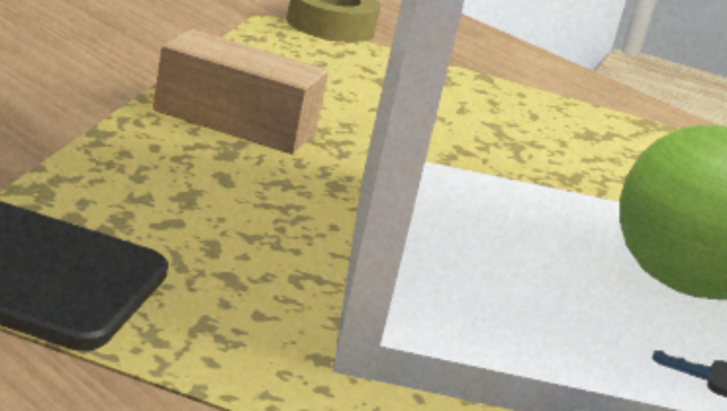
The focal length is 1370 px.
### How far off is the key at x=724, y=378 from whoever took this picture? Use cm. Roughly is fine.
52 centimetres

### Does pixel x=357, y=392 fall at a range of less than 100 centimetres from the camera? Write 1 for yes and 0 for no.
1

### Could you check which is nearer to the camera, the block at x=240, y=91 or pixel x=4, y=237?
pixel x=4, y=237

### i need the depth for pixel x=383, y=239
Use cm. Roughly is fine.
48 centimetres

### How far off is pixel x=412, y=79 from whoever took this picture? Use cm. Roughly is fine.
45 centimetres

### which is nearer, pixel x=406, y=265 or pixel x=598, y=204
pixel x=406, y=265

